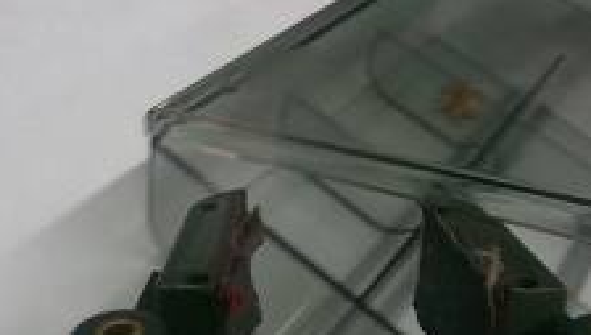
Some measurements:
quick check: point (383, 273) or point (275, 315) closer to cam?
Point (275, 315)
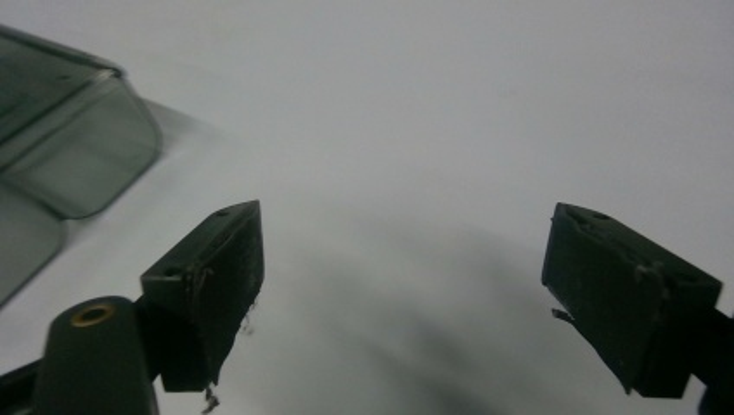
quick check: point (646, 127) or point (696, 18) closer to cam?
Point (646, 127)
